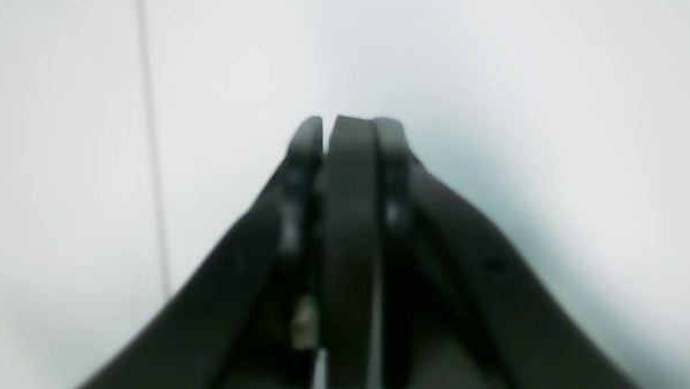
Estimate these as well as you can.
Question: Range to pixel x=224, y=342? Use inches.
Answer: Close to 2.8 inches.

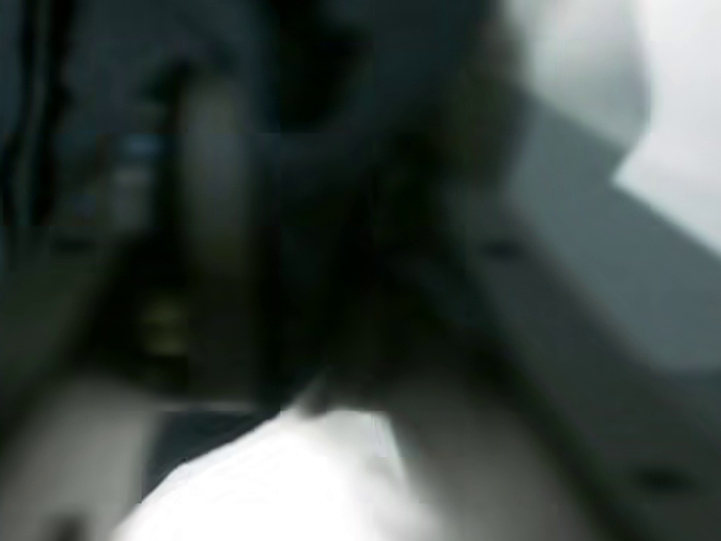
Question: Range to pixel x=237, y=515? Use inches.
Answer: Close to 6.0 inches.

